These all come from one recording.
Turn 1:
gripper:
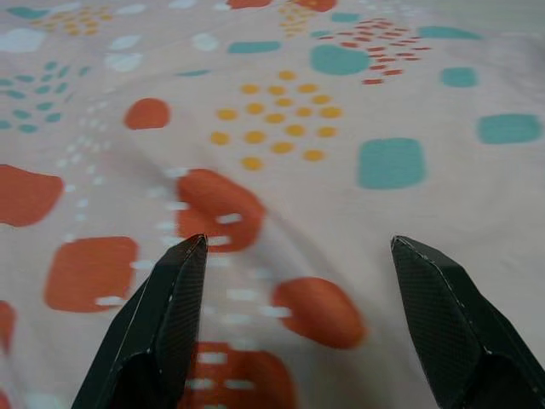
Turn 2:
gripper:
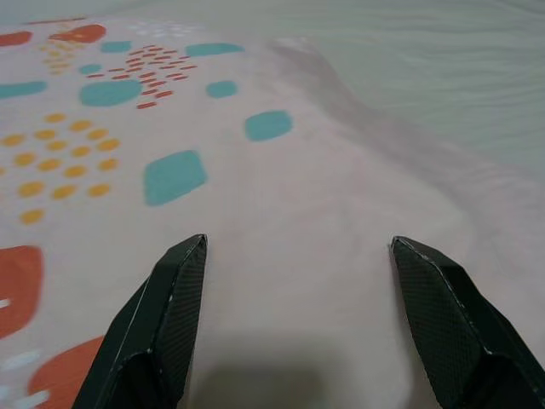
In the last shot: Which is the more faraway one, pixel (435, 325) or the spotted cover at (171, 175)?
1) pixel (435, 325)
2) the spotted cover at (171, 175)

2)

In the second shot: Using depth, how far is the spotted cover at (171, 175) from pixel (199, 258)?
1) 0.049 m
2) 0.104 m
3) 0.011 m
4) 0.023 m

1)

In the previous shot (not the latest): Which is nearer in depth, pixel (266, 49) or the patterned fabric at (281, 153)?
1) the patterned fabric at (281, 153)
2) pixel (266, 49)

1)

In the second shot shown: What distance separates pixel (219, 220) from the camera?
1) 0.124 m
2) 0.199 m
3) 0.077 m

1)

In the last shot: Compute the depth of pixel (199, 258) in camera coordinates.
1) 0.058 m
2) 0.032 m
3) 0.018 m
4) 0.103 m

4)

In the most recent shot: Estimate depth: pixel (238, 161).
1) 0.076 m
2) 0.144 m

2)

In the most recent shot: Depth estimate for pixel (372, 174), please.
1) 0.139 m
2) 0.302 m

1)

